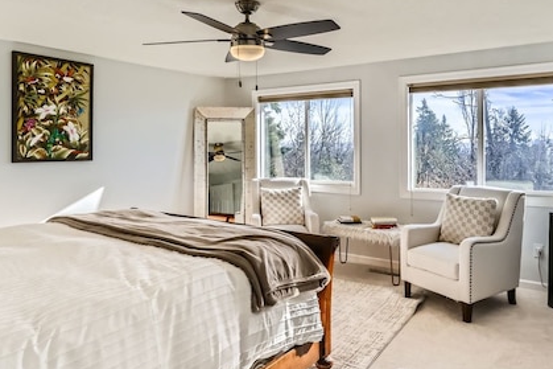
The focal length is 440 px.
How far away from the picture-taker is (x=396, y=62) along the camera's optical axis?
15.1ft

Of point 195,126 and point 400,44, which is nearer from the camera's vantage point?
point 400,44

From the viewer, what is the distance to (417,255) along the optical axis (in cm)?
370

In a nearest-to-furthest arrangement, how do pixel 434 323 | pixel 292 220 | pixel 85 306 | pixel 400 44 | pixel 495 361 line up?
pixel 85 306
pixel 495 361
pixel 434 323
pixel 400 44
pixel 292 220

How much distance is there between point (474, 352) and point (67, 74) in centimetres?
425

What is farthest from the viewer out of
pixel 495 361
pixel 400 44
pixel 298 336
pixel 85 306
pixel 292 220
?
pixel 292 220

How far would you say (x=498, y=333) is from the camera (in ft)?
10.1

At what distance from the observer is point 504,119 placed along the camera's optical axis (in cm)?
411

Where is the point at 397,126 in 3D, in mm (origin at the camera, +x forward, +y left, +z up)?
(4675, -1333, 639)

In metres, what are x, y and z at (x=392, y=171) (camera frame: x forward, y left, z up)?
(4.75, -1.29, 0.15)

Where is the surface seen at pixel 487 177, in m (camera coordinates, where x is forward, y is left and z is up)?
(4.25, -2.12, 0.07)

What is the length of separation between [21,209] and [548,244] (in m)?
4.76

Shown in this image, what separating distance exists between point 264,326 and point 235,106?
4.40 meters

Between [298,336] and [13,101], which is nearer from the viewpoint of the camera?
[298,336]

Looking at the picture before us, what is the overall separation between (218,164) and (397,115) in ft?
7.88

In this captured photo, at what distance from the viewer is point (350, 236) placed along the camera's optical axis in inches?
171

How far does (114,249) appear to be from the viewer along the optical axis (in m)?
2.26

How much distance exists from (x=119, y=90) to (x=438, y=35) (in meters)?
3.37

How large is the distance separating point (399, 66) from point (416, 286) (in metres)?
2.29

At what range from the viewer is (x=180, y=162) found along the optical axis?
5.61 meters

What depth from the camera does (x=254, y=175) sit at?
5.79 m

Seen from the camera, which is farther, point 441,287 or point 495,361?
point 441,287

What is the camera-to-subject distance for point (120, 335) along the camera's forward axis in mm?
1504
